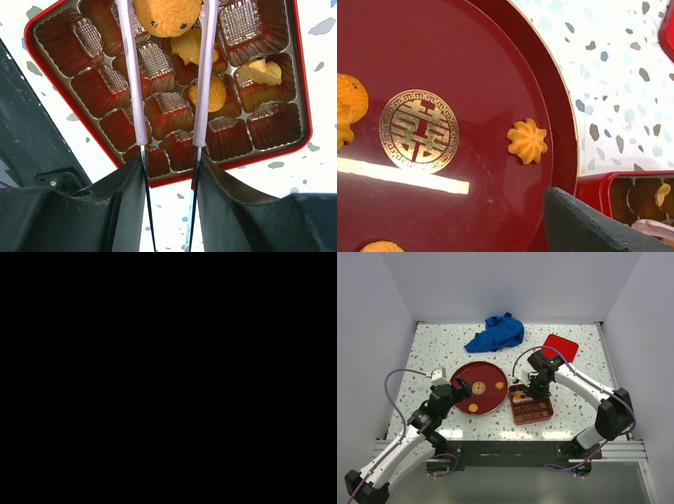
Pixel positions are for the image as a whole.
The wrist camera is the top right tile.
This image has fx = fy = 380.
**Question:** Would you say the gold emblem @ 419,129 is less than 10 cm from the gripper's fingertips? Write 1 for yes and 0 for no.
**Answer:** 0

